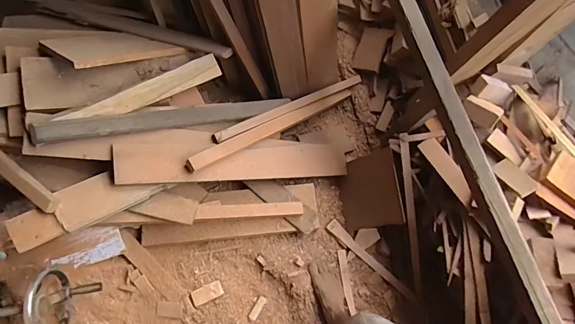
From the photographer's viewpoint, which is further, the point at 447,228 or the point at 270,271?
the point at 270,271

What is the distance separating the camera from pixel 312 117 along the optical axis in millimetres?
1426

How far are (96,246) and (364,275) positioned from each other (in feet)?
2.797

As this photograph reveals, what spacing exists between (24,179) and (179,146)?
0.402 meters

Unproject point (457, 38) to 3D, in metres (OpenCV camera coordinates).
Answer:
(0.514, -0.372, 1.131)

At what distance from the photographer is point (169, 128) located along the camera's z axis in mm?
1131

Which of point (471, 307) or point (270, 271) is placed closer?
point (471, 307)

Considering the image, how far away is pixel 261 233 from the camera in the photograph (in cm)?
124.8

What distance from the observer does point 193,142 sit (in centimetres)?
115.9

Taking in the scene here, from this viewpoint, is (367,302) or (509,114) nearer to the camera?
(509,114)

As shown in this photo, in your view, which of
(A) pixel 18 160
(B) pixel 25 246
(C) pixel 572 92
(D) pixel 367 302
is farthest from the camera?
(C) pixel 572 92

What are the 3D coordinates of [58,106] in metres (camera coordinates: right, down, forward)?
(-0.627, -0.152, 1.027)

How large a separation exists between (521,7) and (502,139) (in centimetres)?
41.2

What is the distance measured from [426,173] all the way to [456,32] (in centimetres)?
43.4

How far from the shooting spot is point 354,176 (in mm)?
1329

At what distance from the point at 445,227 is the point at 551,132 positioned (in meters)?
0.383

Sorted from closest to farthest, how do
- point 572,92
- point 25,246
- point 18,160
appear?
point 25,246, point 18,160, point 572,92

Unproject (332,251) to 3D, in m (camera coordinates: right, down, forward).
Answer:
(0.154, 0.303, 1.267)

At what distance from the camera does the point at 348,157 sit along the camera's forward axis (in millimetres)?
1449

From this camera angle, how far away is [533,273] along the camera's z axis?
0.806 m

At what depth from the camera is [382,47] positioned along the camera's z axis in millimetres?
1421

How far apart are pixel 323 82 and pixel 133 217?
789 mm

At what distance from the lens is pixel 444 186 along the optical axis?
1.059 m
